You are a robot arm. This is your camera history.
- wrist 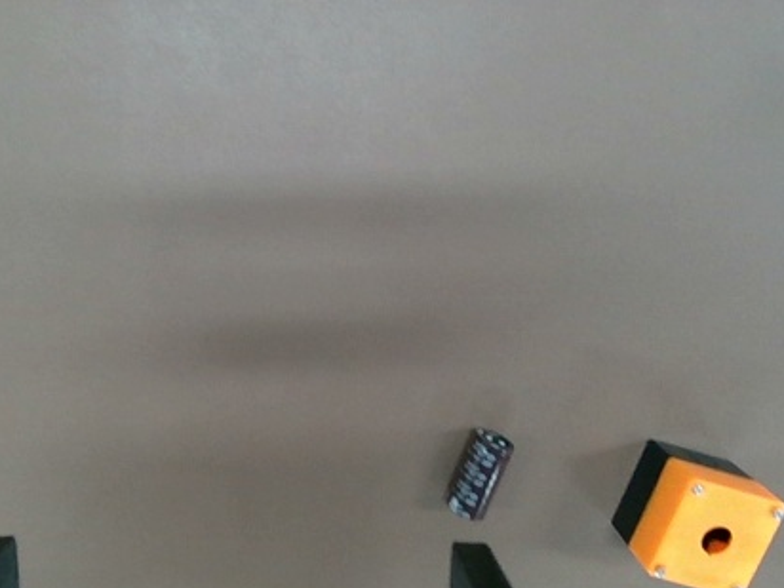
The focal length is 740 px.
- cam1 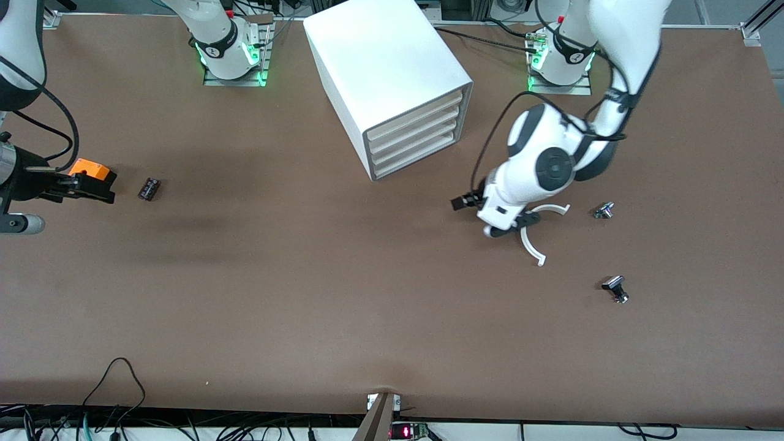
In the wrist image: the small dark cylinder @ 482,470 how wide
About 3.2 centimeters.
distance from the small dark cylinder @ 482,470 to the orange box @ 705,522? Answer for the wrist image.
About 15.0 centimeters.
